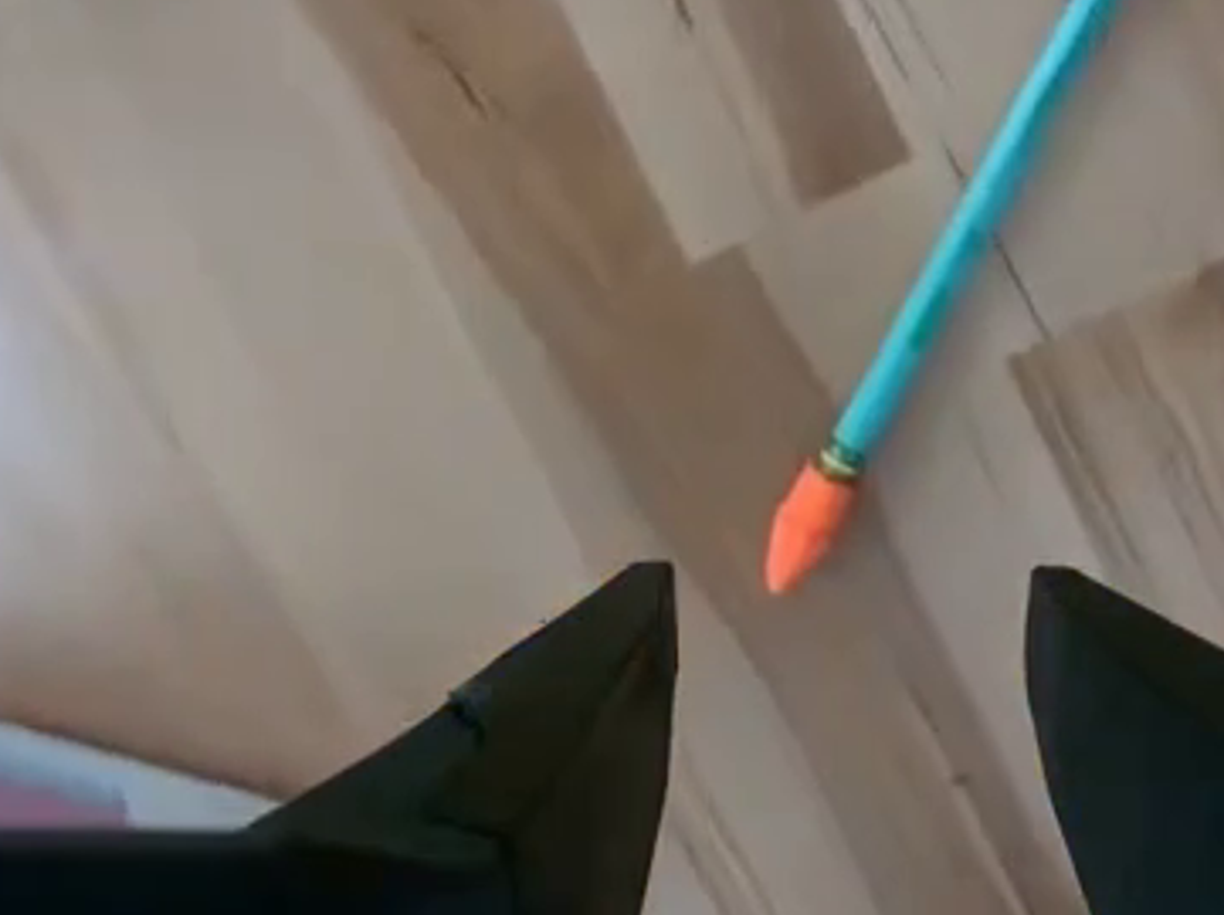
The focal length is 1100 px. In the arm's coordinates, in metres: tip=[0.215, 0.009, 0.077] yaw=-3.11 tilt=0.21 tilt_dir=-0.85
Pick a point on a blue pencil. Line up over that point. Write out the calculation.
Blue pencil: pixel (818, 503)
Where the gripper would land: (898, 441)
Offset right in the picture ~ -0.014 m
Offset up in the picture ~ -0.012 m
Picture right, in the arm's axes = (cos(yaw), sin(yaw)) = (cos(-3.11), sin(-3.11)) = (-1.000, -0.032)
Picture up, in the arm's axes = (-sin(yaw), cos(yaw)) = (0.032, -1.000)
Move = offset right * picture right + offset up * picture up = -0.014 * (-1.000, -0.032) + (-0.012) * (0.032, -1.000) = (0.014, 0.012) m
Target = tip + move = (0.215, 0.009) + (0.014, 0.012) = (0.229, 0.021) m
Length of the move = sqrt(0.014**2 + 0.012**2) = 0.018 m
Already lined up (within 0.02 m)? 0.018 < 0.02, so yes
